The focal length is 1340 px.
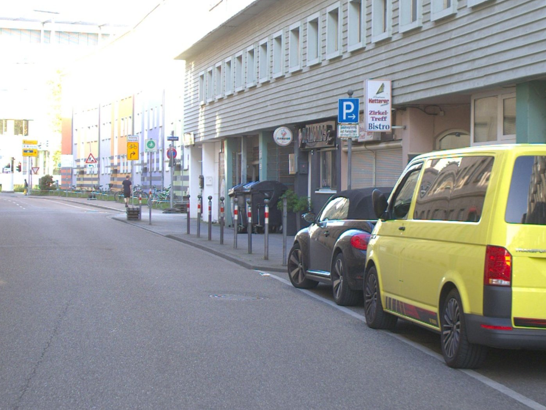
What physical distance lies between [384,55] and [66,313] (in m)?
13.8

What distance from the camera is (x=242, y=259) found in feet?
85.0

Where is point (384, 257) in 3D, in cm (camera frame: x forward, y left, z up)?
(1416, -117, -55)

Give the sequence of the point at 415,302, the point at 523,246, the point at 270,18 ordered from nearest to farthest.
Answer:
the point at 523,246 → the point at 415,302 → the point at 270,18

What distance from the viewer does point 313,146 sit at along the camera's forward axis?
34376 mm

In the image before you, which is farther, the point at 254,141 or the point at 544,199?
the point at 254,141

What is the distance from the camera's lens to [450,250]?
38.4ft

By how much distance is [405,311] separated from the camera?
13345 millimetres

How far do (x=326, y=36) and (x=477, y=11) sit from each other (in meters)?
11.1

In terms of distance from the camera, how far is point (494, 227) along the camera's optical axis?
35.2 ft

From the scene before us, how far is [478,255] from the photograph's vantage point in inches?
432

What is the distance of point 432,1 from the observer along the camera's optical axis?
24.1 metres

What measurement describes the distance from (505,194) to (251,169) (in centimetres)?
3426

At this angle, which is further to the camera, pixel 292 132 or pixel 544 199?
pixel 292 132

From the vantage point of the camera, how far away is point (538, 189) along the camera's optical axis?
10583mm

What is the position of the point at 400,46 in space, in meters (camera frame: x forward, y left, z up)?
(26.26, -2.49, 3.08)

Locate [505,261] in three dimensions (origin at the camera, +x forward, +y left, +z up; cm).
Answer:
(1061, -184, -44)

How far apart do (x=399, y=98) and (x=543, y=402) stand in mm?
16437

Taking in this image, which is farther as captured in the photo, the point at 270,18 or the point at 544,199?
the point at 270,18

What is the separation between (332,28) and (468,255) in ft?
68.3

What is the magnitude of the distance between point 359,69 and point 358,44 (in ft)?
1.82

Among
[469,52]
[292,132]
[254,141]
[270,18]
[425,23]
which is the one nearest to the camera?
[469,52]

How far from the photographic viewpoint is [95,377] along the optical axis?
10.3 meters
